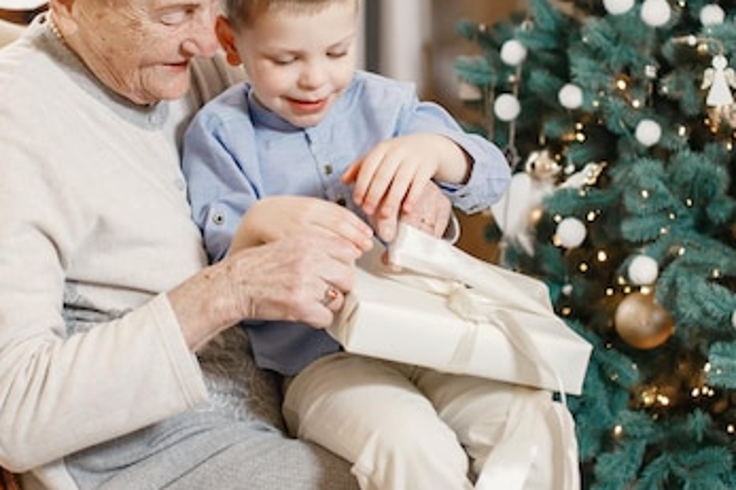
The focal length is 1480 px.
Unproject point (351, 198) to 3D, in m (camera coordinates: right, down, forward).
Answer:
(-0.02, -0.06, 1.95)

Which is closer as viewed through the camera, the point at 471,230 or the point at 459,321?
the point at 459,321

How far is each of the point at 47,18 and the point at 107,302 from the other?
37 centimetres

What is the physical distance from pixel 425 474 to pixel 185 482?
29 centimetres

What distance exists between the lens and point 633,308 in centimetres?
269

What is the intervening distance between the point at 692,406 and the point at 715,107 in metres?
0.60

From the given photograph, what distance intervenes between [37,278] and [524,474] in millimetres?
561

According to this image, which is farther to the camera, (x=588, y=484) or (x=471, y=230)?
(x=471, y=230)

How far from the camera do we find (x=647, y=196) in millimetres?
2645

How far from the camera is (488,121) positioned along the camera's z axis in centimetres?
289

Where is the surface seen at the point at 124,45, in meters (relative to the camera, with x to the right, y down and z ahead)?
(-0.28, -0.23, 1.70)

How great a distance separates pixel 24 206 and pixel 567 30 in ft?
4.82

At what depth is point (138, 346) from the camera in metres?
1.54

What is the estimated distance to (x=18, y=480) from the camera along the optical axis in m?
1.67

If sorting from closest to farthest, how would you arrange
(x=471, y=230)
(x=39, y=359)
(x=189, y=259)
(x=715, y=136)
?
(x=39, y=359)
(x=189, y=259)
(x=715, y=136)
(x=471, y=230)

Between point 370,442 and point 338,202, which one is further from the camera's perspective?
point 338,202

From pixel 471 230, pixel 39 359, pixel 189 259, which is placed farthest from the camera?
pixel 471 230

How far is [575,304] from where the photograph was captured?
2.82 metres

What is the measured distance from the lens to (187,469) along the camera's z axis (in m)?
1.70

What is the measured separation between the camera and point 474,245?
3536mm

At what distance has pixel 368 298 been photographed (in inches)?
63.5

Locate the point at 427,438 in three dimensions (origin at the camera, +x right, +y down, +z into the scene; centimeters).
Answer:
(6, 21, 160)

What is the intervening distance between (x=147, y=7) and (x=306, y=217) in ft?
0.99
